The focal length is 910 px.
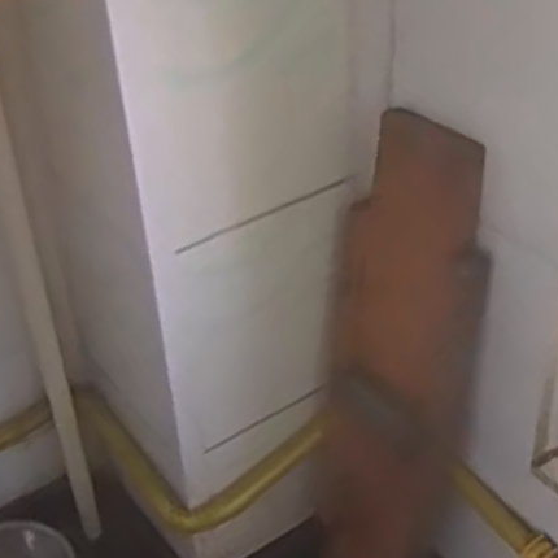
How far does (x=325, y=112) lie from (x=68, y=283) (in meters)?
0.293

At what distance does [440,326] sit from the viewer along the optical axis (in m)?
0.679

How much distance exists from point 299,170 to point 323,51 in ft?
0.302

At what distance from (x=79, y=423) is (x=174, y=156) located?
0.404 meters

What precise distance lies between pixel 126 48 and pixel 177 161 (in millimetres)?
86

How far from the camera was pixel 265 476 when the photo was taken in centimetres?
78.4

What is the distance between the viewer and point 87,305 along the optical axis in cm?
78.6

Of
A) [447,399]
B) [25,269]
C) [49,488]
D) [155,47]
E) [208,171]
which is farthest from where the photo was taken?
[49,488]

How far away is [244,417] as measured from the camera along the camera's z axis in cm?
75.7

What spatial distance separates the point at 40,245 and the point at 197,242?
0.198 meters

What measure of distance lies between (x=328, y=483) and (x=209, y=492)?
0.113 metres

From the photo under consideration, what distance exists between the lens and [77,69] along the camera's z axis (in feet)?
2.215

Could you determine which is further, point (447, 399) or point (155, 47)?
point (447, 399)

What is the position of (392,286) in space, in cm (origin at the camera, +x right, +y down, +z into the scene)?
(8.8, 0.5, 70.2)

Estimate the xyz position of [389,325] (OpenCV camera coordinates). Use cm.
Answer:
(8.8, 3.7, 72.2)

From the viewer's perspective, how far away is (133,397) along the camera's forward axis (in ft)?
2.588

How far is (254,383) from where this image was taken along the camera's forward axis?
0.747 m

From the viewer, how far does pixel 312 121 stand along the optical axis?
629 millimetres

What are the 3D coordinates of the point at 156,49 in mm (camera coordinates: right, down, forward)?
(-75, -140, 553)

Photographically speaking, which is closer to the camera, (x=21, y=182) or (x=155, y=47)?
(x=155, y=47)

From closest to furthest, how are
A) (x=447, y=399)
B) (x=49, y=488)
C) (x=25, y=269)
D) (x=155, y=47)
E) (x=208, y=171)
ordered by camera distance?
(x=155, y=47)
(x=208, y=171)
(x=447, y=399)
(x=25, y=269)
(x=49, y=488)

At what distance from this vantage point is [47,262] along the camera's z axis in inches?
30.68

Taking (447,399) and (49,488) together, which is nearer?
(447,399)
